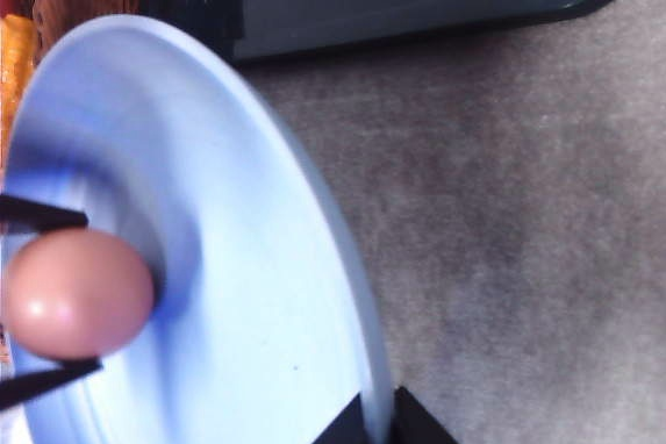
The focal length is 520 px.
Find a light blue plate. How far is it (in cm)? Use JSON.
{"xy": [137, 133], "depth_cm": 17.0}
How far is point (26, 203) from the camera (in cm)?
16.6
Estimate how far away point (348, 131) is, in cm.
21.7
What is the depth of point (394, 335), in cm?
20.5
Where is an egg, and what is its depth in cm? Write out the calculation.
Position in the image: (78, 293)
Edges: (77, 228), (77, 358)
Apparent size = 358 - 228 = 130 px
Physical size ~ 4.3 cm
Depth = focal length * physical size / apparent size = 520 * 4.3 / 130 = 17.2 cm
